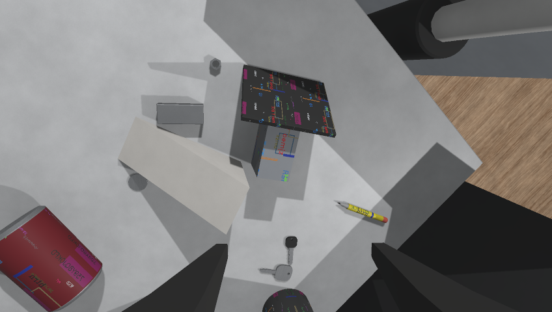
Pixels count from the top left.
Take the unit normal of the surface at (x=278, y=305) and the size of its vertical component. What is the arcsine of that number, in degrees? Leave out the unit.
1

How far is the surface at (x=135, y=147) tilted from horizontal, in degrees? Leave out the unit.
35

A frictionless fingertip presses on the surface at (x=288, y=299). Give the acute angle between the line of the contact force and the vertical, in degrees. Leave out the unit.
89

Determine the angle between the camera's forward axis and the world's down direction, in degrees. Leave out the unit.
19

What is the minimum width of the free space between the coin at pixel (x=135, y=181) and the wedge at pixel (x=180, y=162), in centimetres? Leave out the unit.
0.9

